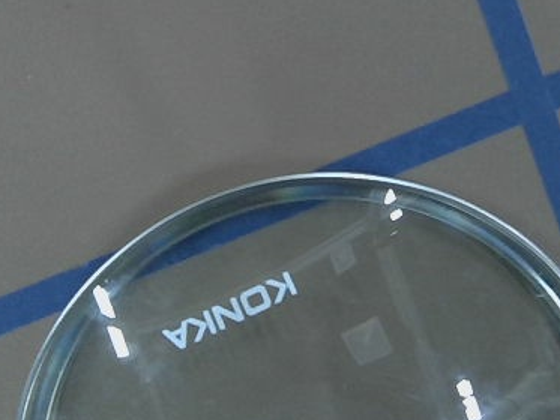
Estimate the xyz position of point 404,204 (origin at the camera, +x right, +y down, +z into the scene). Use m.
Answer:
(0.036, -0.002, 0.199)

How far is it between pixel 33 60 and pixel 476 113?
123 mm

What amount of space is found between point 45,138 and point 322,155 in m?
0.08

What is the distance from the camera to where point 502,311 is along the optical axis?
20.5cm

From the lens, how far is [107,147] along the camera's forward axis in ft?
0.64

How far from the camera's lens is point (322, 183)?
0.20m

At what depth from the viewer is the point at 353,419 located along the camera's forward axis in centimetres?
20.9

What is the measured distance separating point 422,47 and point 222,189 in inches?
2.70

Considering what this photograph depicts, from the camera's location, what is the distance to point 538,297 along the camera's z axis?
204 millimetres

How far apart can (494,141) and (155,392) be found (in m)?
0.12

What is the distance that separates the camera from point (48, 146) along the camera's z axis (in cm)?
19.4

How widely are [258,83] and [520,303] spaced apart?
0.327ft

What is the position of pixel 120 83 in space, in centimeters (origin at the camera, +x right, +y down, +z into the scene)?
(-4.4, -3.5, 19.1)

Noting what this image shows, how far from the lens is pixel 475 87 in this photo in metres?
0.19

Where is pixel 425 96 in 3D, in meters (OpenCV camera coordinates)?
(0.041, -0.032, 0.194)

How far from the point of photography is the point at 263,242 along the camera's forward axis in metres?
0.20

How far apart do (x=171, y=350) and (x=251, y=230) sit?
4.2 cm

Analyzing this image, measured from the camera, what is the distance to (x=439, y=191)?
198 millimetres
